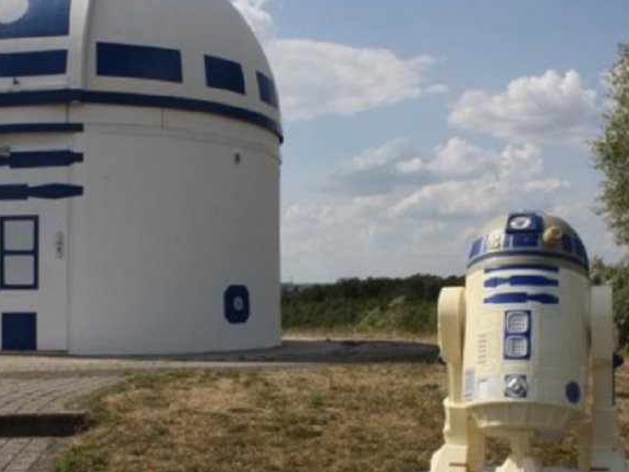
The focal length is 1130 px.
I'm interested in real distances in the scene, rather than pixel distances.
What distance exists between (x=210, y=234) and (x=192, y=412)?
847 cm

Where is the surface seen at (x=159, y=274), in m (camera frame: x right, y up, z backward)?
(-2.45, -0.60, -17.90)

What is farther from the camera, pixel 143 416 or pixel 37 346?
pixel 37 346

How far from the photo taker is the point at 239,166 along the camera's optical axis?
62.5ft

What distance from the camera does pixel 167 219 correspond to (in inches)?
709

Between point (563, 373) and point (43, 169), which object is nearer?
point (563, 373)

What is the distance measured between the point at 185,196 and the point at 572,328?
13.2 m

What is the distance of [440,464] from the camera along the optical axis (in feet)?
19.0

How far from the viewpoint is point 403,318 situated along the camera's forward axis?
28.5 m

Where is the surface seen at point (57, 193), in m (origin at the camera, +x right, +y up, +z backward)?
(-4.00, 0.66, -17.52)

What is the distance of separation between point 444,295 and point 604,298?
0.78 m

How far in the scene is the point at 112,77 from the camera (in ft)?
57.5

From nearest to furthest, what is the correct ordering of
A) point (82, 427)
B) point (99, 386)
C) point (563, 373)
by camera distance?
point (563, 373) → point (82, 427) → point (99, 386)

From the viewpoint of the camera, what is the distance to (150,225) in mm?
17867

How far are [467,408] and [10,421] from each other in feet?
17.8

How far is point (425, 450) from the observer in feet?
29.7

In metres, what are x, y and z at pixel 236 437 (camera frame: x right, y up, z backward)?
(-0.65, -1.66, -9.35)

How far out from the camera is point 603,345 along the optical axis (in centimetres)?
560

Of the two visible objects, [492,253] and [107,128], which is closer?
[492,253]

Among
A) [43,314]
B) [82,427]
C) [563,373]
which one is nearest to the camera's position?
[563,373]

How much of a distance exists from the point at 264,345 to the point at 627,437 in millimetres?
10536

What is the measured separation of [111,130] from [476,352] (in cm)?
1290

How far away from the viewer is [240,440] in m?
9.23
